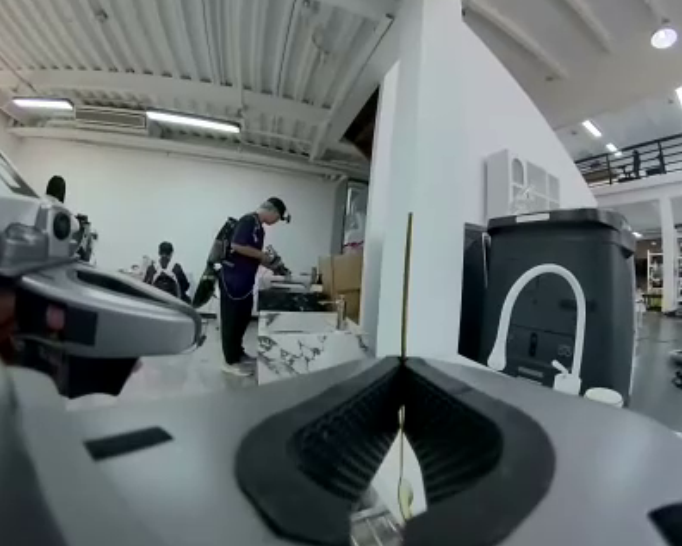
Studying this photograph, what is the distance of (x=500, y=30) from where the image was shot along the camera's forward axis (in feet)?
9.754

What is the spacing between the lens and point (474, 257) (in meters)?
1.201

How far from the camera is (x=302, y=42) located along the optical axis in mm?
1765

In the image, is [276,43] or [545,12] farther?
[545,12]

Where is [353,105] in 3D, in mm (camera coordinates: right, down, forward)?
(64, -1663, 2305)

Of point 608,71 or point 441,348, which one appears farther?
point 608,71

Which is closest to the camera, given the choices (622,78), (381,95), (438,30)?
(438,30)

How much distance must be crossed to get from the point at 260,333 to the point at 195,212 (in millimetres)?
3520

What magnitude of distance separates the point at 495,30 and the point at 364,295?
545.5cm

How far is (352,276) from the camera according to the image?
1.842 metres

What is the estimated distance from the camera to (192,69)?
2.138m

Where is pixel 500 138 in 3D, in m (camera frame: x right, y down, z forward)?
(1.473, -1.271, 1.942)

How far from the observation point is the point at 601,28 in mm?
1824

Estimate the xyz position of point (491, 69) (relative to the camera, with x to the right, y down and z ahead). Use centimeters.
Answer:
(150.7, -216.3, 193.3)

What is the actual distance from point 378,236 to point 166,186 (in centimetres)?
367.2

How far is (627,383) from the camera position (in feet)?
1.891

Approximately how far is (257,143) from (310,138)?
93.7cm

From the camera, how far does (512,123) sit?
1997 mm

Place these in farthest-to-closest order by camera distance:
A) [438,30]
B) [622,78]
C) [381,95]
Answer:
[622,78] > [381,95] > [438,30]

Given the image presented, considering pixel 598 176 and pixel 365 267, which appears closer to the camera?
pixel 365 267

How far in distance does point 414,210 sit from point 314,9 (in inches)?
73.85

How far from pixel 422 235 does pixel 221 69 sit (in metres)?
2.841

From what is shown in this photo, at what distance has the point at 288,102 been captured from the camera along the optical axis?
265.7cm
